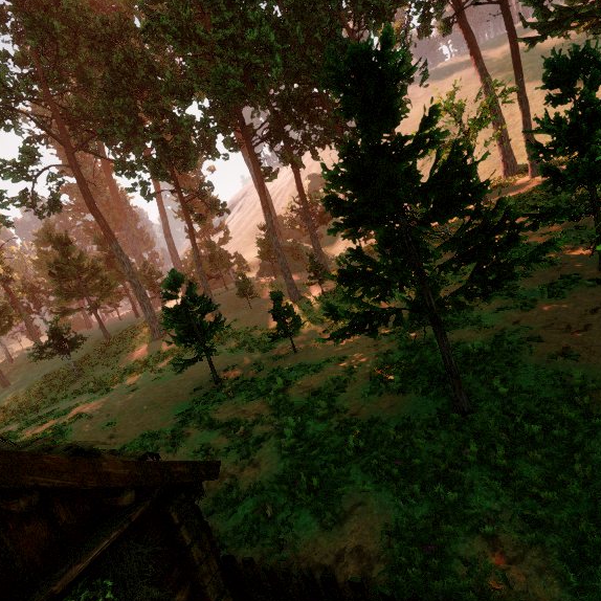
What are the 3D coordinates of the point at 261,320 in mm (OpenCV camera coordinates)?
(-3154, 1669, 27470)

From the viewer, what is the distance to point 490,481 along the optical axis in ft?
21.2

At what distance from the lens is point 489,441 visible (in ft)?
23.9

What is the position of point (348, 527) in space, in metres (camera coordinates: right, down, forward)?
(1.02, 4.81, 7.14)

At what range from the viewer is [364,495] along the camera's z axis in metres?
7.59

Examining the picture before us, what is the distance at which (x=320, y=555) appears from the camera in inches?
268

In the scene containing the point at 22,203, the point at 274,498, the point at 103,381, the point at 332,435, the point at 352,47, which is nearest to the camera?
the point at 352,47

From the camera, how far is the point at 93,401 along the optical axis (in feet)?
70.1

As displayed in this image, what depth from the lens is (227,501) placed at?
9065 millimetres

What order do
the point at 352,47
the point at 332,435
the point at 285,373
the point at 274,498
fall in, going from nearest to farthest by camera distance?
the point at 352,47, the point at 274,498, the point at 332,435, the point at 285,373

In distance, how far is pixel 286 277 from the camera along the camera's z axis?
28235mm

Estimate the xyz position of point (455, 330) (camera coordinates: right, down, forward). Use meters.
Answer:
(6.16, 1.18, 13.05)

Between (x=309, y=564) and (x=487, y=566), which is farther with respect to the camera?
(x=309, y=564)

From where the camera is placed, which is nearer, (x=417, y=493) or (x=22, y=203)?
(x=417, y=493)

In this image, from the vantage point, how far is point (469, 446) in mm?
7269

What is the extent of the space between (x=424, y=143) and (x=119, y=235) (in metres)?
73.1

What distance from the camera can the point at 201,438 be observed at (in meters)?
12.7

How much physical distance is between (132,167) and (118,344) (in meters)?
16.2

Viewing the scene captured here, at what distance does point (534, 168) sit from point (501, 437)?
27936 mm

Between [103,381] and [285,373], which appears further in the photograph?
[103,381]

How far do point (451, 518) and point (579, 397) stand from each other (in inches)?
155

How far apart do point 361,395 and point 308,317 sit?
1394 centimetres

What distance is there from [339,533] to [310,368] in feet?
26.6
